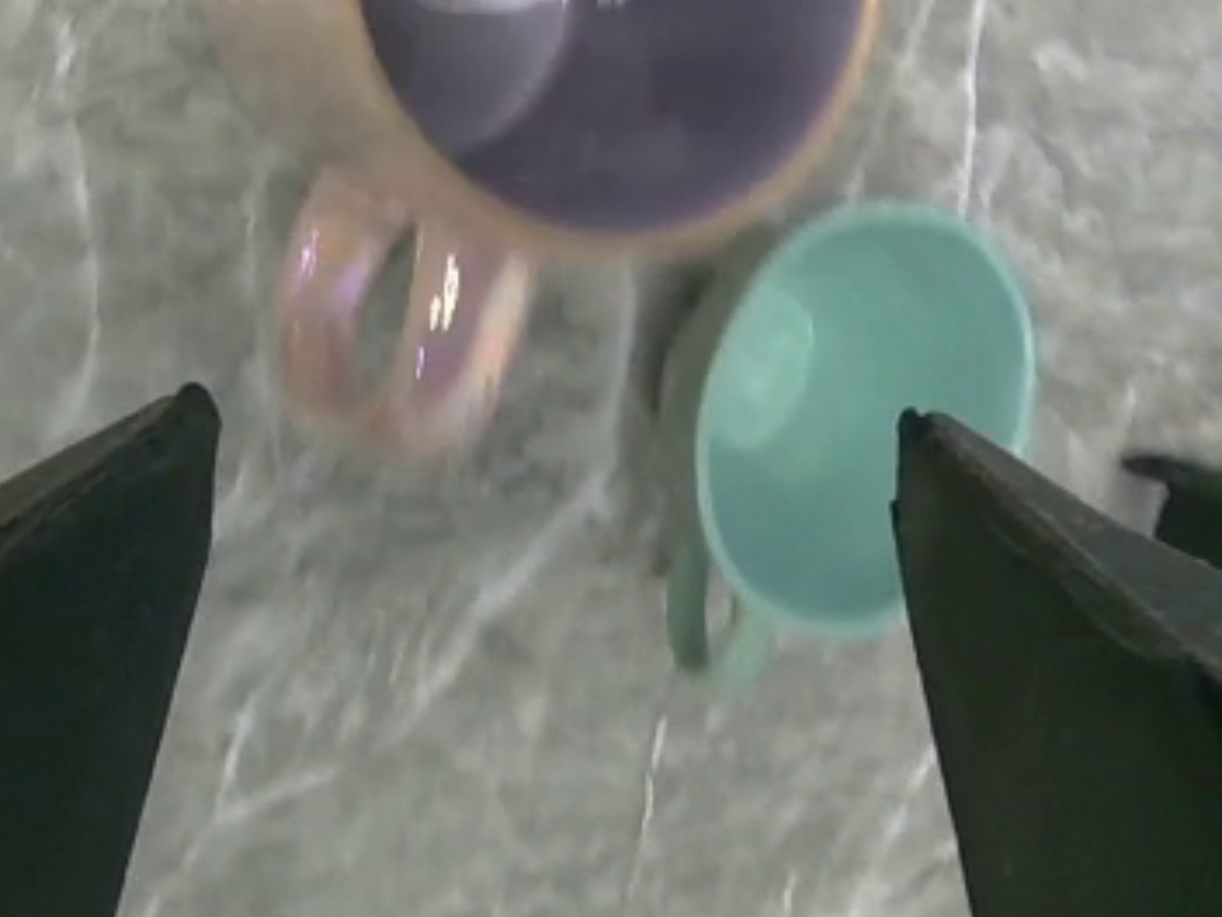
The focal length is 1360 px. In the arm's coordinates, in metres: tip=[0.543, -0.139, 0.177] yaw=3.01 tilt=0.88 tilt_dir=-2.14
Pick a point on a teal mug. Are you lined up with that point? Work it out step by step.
Teal mug: pixel (855, 317)
Spot straight below the gripper: (244, 281)
Offset right in the image ≈ 0.141 m
Offset up in the image ≈ -0.011 m
Image right, in the arm's axes = (cos(yaw), sin(yaw)) = (cos(3.01), sin(3.01)) = (-0.991, 0.131)
Image up, in the arm's axes = (-sin(yaw), cos(yaw)) = (-0.131, -0.991)
Move = offset right · image right + offset up · image up = 0.141 · (-0.991, 0.131) + (-0.011) · (-0.131, -0.991) = (-0.138, 0.029) m
Target = tip + move = (0.543, -0.139) + (-0.138, 0.029) = (0.405, -0.110) m
Length of the move = √((-0.138)² + 0.029²) = 0.141 m
Lined up (within 0.02 m)? 0.141 ≥ 0.02, so no
